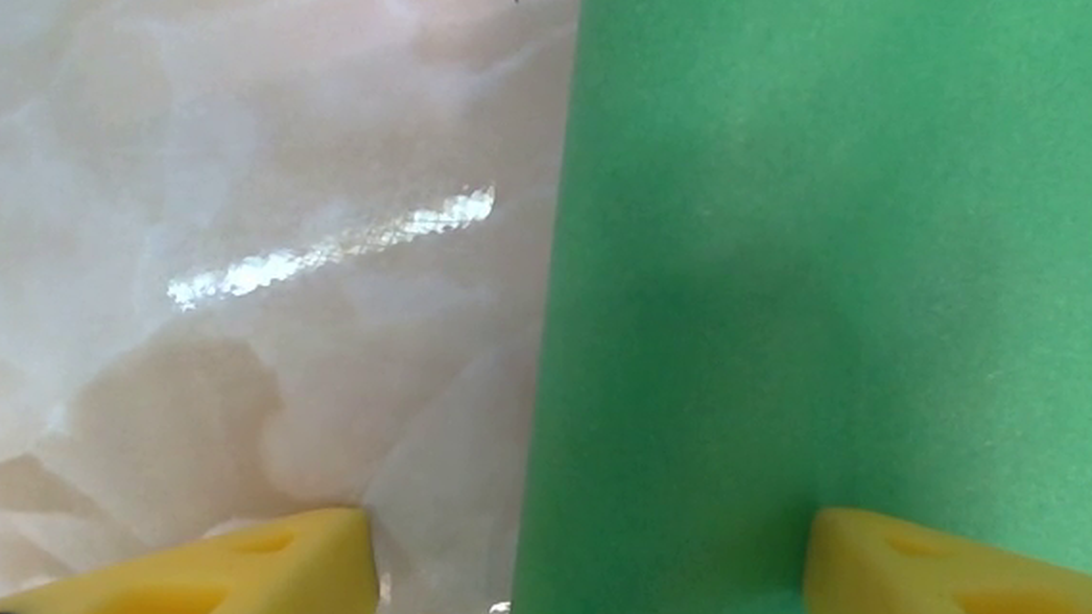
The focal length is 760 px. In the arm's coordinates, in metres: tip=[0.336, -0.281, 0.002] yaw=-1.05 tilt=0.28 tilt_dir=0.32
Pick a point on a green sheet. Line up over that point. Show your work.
Green sheet: pixel (885, 244)
Where the gripper would land: (590, 541)
Offset right in the image ≈ 0.030 m
Offset up in the image ≈ 0.039 m
Image right, in the arm's axes = (cos(yaw), sin(yaw)) = (cos(-1.05), sin(-1.05)) = (0.498, -0.867)
Image up, in the arm's axes = (-sin(yaw), cos(yaw)) = (0.867, 0.498)
Move = offset right · image right + offset up · image up = 0.030 · (0.498, -0.867) + 0.039 · (0.867, 0.498) = (0.049, -0.007) m
Goal = tip + move = (0.336, -0.281) + (0.049, -0.007) = (0.385, -0.288) m
Distance to move = √(0.049² + (-0.007)²) = 0.049 m
Already lined up (within 0.02 m)? 0.049 ≥ 0.02, so no
